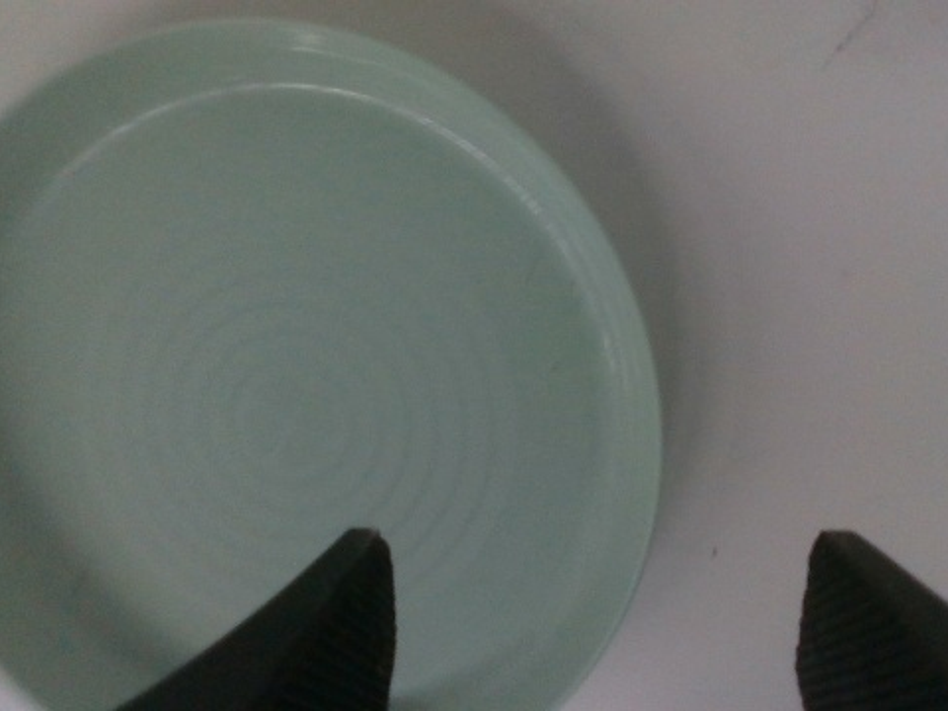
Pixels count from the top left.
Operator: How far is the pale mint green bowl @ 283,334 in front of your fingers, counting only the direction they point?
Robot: 4.1 in
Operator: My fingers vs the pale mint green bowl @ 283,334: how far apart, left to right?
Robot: 2.8 in to the left
